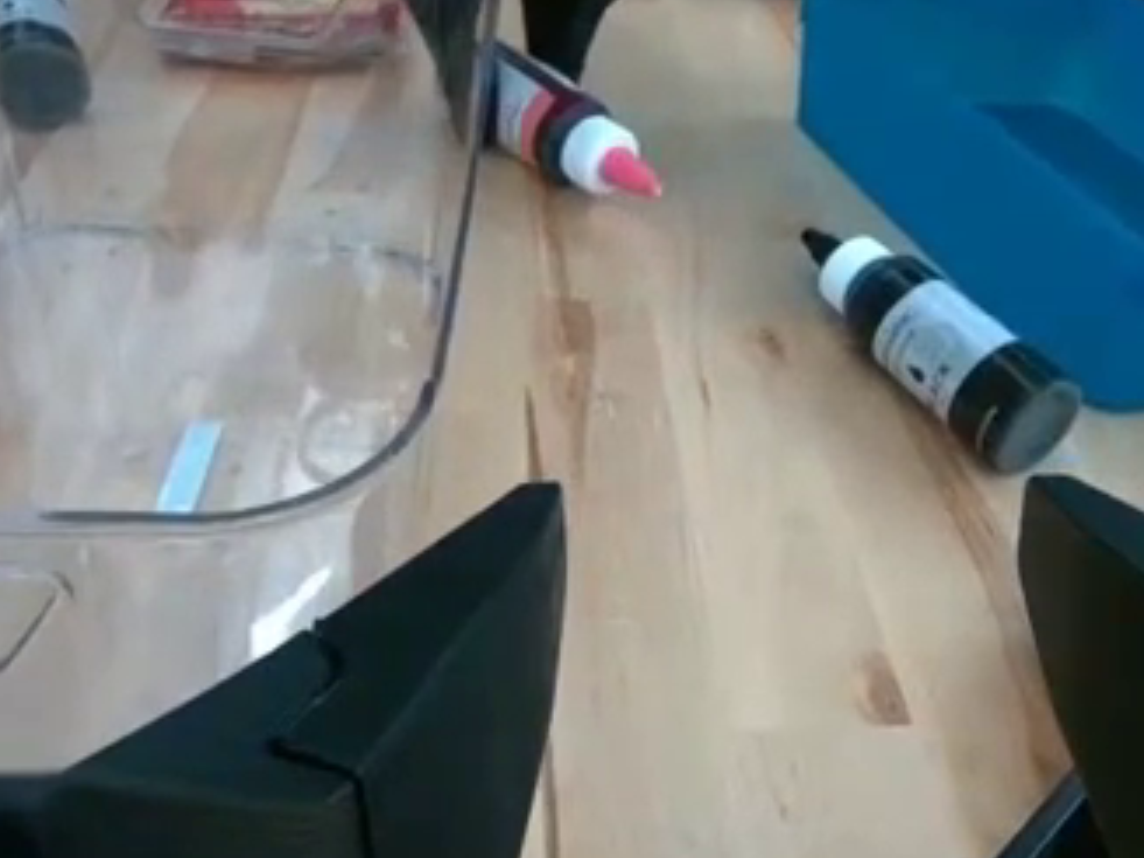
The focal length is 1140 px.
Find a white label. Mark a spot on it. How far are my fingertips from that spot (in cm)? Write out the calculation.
Where the fingertips would meet: at (822, 541), depth ≈ 10.9 cm
White label: at (939, 334), depth ≈ 35.5 cm
Ahead = object depth - fingertip depth = 35.5 - 10.9 = 24.6 cm
Right of the fingertips ≈ 6.0 cm
Down from the fingertips ≈ -2.3 cm
Straight-line distance = sqrt(ahead^2 + right^2 + down^2) = sqrt(24.6^2 + 6.0^2 + (-2.3)^2) = 25.4 cm
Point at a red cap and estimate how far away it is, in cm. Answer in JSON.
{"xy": [627, 176], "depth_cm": 42.6}
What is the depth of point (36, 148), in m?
0.42
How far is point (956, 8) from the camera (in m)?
0.56
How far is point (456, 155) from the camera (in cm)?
46.3
